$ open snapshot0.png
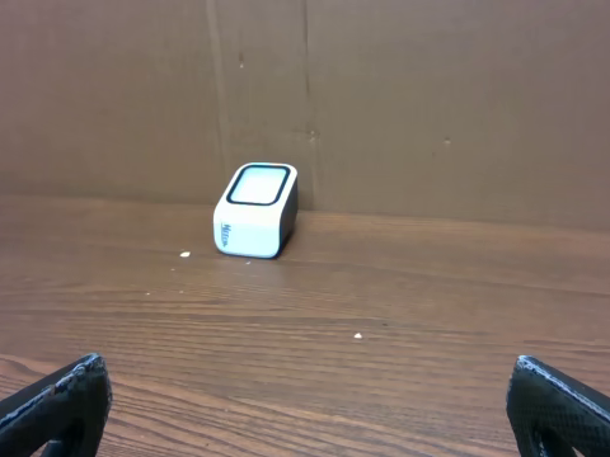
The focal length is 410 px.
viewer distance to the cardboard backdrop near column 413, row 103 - 55.6 centimetres.
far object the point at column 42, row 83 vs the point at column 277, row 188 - The point at column 42, row 83.
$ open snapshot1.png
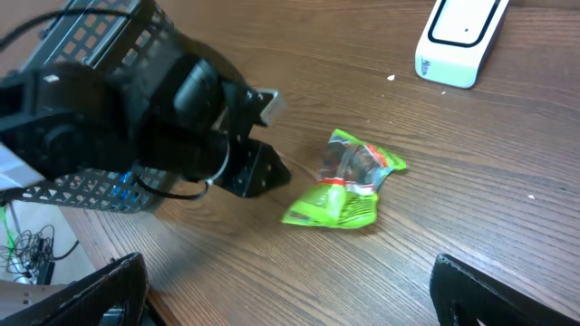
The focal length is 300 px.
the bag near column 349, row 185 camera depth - 41.8 centimetres.
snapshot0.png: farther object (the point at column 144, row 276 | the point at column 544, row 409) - The point at column 144, row 276.
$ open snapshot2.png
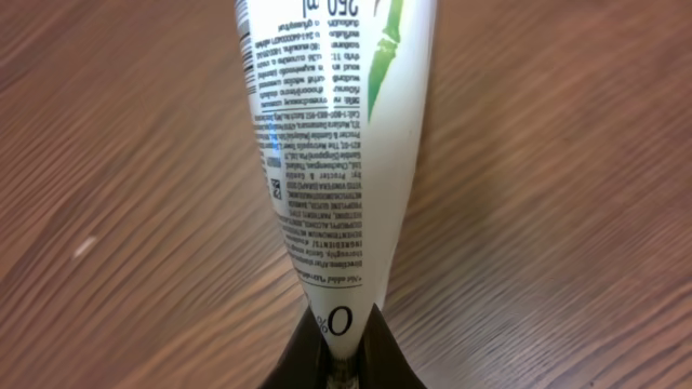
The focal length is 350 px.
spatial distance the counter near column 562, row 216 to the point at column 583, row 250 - 2.4 centimetres.
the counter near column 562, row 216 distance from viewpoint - 21.2 centimetres.
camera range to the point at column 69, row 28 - 22.9 centimetres.
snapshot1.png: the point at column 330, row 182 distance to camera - 43.5 centimetres.
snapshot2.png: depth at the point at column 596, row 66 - 20.4 centimetres.
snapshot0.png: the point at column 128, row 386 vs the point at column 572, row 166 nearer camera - The point at column 128, row 386.
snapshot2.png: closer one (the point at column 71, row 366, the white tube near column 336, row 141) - The white tube near column 336, row 141.
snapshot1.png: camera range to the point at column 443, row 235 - 38.0 centimetres.
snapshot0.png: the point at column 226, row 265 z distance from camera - 51.5 centimetres.
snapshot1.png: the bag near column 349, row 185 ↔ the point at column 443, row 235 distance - 13.7 centimetres.
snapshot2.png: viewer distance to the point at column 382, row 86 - 6.5 centimetres.
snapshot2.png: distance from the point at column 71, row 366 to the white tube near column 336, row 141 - 29.5 centimetres.
